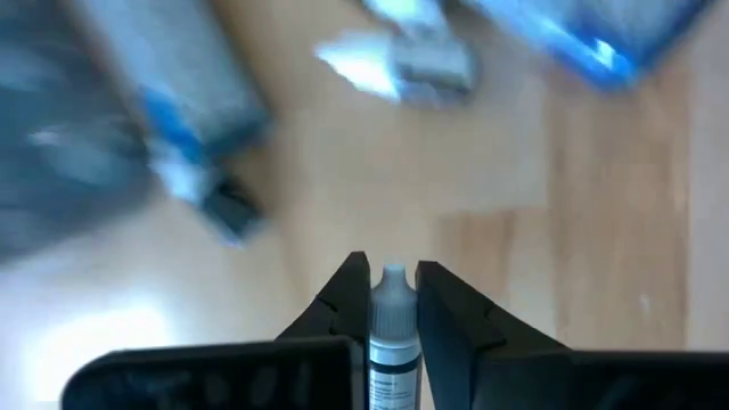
The real-world distance between the spot at pixel (378, 223) and the spot at pixel (325, 378) is approximately 11.8 centimetres.
The spot at pixel (328, 198) appears at a camera distance of 15.4 centimetres.
The spot at pixel (292, 216) is at a depth of 15.8 centimetres.
Between the spot at pixel (325, 378) and the spot at pixel (134, 319), the more distant from the lens is the spot at pixel (134, 319).
Measured point to point, the spot at pixel (420, 150) and the spot at pixel (134, 319) are 16.3 centimetres apart.
The distance from the camera to the spot at pixel (378, 223) comes out to 15.2 centimetres.
